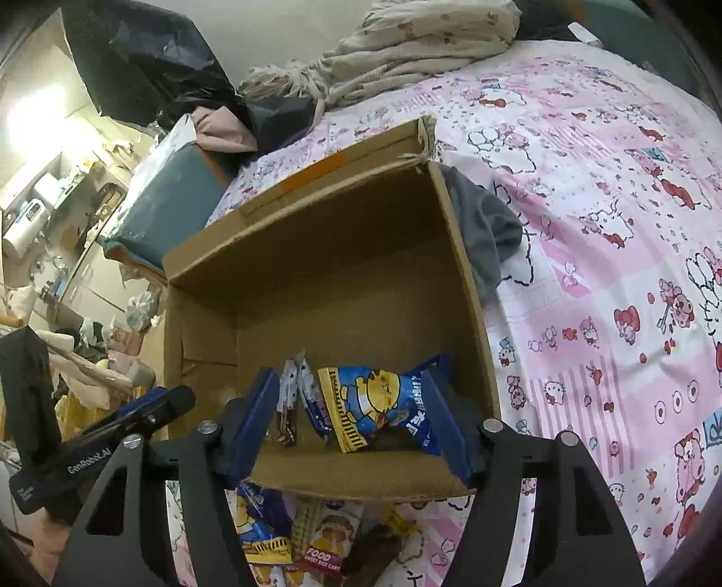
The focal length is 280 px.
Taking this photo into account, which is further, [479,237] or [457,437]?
[479,237]

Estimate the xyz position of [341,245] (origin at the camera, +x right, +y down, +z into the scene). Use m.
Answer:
(-0.007, -0.047, 0.234)

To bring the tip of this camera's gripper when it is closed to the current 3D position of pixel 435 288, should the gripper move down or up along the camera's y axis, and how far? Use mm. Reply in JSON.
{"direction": "up", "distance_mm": 47}

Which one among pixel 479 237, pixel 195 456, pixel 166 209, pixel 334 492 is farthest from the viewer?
pixel 166 209

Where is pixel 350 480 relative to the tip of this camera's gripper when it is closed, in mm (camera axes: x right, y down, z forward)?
(-1, 76, 19)

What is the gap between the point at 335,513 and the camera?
0.609ft

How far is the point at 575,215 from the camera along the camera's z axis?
0.670 feet

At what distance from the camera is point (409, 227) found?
0.703 feet

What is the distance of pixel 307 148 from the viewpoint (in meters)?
0.649

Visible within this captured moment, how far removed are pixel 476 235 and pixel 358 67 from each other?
77.9 centimetres

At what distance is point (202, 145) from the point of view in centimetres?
69.3

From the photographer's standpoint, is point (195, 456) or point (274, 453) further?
point (274, 453)

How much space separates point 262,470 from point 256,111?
35.27 inches

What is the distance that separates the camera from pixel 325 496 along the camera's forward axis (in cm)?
13.1

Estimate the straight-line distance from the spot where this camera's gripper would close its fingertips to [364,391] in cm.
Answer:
9.0

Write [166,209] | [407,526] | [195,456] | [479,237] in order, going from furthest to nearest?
1. [166,209]
2. [479,237]
3. [407,526]
4. [195,456]

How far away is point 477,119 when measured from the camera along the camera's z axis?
1.169 feet

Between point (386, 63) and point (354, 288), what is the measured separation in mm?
760

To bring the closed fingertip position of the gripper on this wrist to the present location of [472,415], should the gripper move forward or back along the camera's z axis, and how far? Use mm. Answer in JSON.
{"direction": "back", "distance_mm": 49}

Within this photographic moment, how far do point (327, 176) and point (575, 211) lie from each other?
0.989ft

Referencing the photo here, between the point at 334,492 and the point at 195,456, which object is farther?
the point at 334,492

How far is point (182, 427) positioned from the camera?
0.225 meters

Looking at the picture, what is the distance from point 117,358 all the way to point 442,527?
2.347 m

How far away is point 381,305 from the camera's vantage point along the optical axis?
0.249 m

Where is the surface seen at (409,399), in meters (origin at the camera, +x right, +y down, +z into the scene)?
(0.042, 0.069, 0.182)

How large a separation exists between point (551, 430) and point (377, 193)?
21.6cm

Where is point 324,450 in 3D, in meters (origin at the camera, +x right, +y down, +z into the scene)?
(-0.023, 0.137, 0.229)
